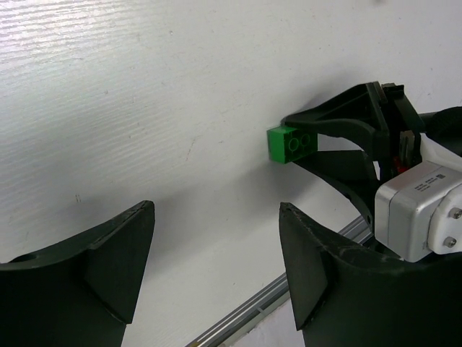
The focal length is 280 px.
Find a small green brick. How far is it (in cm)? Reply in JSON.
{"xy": [291, 144], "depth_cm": 27.5}
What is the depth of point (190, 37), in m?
0.215
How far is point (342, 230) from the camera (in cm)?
40.5
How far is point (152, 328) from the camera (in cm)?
27.0
